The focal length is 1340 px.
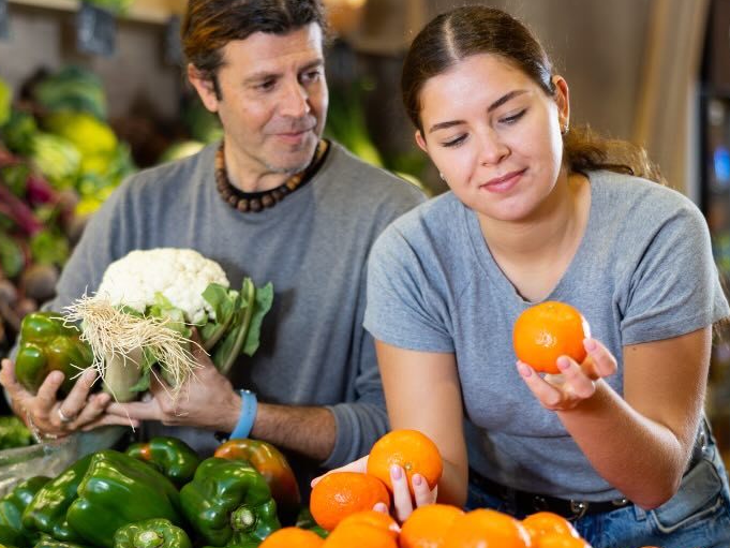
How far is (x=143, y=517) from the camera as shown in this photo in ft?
6.48

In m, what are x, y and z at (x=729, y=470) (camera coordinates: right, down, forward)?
(1.71, 0.92, 6.43)

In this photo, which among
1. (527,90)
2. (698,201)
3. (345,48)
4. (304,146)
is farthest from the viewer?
(698,201)

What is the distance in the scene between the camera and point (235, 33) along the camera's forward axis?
2.43 m

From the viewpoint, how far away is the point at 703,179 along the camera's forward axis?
19.1 feet

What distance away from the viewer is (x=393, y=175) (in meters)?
2.66

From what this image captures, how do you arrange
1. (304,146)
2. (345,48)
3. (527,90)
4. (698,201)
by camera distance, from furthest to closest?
1. (698,201)
2. (345,48)
3. (304,146)
4. (527,90)

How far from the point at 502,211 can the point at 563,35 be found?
3745mm

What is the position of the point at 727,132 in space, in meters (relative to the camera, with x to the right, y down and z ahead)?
(1.62, -0.63, 6.11)

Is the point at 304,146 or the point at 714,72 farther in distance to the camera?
the point at 714,72

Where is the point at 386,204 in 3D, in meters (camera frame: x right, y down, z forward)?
(0.04, -0.13, 2.59)

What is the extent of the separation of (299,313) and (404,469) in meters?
0.86

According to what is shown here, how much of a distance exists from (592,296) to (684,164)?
3.72 m

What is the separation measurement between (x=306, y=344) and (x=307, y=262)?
16 centimetres

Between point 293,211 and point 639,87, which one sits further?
point 639,87

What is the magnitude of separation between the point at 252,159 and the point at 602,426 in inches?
41.4

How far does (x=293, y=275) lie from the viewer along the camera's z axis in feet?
8.46

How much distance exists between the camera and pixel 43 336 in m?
2.25

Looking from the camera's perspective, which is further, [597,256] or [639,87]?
[639,87]

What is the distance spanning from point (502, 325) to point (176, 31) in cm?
249

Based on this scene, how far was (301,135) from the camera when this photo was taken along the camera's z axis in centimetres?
250

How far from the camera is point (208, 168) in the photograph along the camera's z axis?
2699 mm

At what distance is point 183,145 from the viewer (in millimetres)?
4382
